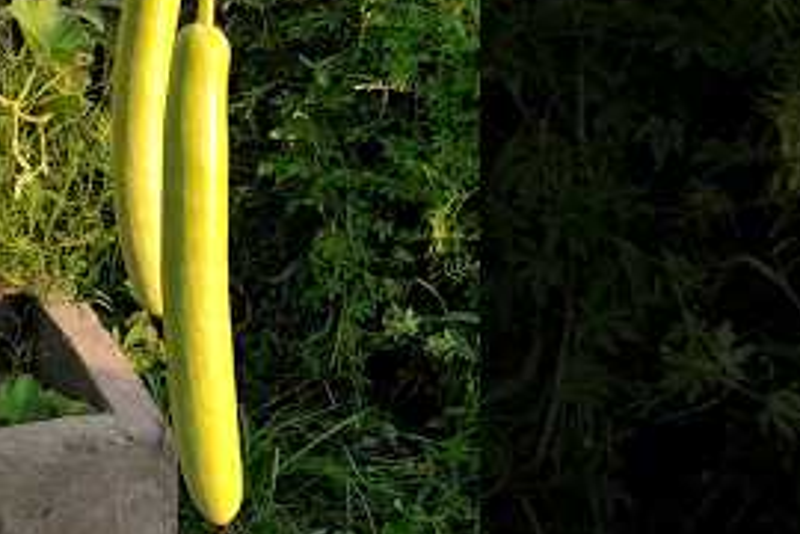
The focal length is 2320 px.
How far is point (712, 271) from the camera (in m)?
3.392
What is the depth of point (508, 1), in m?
3.386
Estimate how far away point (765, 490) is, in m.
3.453
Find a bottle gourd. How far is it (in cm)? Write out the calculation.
Pixel: (200, 274)
Endpoints: (194, 25), (205, 517)
Span in pixels = √((205 - 194)² + (517 - 25)²) = 492 px
Real span ≈ 49.0 cm
Depth = focal length · real span / span in pixels = 2320 · 49.0 / 492 = 231.1 cm
